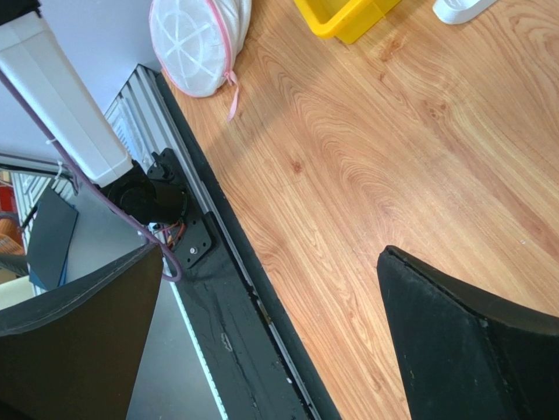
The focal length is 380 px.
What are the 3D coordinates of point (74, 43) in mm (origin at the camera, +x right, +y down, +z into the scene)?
(-347, -281, 619)

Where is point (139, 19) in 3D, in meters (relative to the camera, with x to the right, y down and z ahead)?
(-0.244, -0.331, 0.642)

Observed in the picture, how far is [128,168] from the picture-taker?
455 millimetres

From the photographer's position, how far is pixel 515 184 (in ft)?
1.09

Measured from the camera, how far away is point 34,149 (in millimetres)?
748

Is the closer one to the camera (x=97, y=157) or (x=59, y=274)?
(x=97, y=157)

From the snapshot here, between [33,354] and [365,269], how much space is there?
0.37 m

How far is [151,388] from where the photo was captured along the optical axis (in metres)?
0.59

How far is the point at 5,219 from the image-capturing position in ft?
8.05

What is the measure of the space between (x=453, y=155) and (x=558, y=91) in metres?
0.09

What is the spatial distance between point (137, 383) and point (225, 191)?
35.7 centimetres

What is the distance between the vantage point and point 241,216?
0.52m

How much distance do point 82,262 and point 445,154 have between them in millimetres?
707

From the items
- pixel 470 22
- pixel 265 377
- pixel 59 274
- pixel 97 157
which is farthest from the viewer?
pixel 59 274

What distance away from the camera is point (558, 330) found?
0.06 m

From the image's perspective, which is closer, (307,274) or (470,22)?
(470,22)

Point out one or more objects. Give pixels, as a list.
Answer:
- white mesh pouch (198,39)

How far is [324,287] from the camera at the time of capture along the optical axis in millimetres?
434
